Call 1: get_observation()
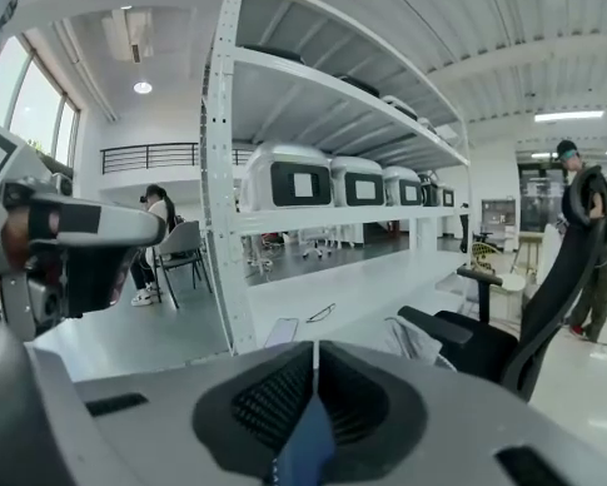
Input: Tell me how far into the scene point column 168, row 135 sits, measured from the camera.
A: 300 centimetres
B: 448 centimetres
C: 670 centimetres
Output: B
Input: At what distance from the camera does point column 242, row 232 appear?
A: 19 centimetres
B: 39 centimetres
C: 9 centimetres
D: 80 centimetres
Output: B
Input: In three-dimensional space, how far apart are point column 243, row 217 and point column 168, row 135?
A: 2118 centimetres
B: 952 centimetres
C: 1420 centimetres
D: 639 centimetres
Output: D
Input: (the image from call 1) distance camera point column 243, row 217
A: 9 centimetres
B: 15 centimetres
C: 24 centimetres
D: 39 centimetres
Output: D
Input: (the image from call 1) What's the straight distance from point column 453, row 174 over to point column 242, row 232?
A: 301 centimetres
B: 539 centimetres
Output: B
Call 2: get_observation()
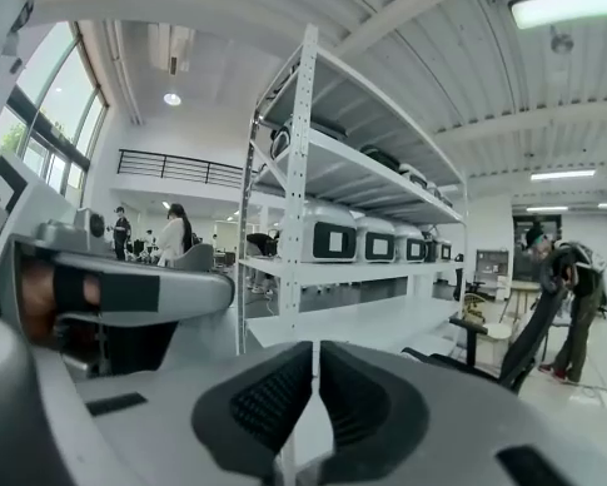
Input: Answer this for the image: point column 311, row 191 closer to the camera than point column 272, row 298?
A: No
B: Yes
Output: B
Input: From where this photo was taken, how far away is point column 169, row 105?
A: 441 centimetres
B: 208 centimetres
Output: A
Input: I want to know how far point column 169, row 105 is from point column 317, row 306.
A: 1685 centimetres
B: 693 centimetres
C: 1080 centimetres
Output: B
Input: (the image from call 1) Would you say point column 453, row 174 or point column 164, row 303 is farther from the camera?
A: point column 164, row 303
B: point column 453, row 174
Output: B
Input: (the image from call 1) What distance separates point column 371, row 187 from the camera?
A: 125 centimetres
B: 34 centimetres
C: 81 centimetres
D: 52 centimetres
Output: C
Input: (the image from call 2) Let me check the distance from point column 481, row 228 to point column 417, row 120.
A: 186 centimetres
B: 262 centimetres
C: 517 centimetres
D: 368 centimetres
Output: D
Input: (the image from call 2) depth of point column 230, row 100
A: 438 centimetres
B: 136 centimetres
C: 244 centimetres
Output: A
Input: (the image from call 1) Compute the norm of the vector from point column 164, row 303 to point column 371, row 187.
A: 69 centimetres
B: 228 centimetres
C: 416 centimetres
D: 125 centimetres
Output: B
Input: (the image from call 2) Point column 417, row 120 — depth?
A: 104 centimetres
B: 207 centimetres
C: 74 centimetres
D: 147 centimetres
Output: B
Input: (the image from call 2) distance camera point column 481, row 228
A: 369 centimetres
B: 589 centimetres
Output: A
